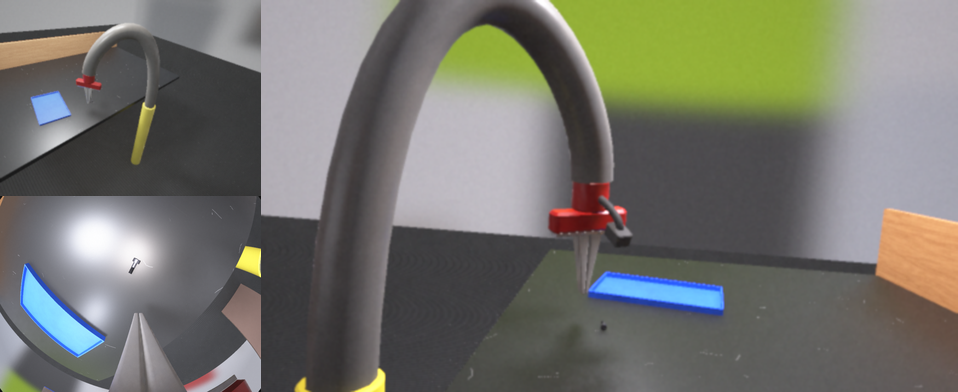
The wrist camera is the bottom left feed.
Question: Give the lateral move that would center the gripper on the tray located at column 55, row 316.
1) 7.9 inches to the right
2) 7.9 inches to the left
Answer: 2

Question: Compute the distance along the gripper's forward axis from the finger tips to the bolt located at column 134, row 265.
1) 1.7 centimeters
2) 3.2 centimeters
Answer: 2

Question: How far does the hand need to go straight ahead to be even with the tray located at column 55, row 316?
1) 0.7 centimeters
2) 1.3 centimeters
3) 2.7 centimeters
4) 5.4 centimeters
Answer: 4

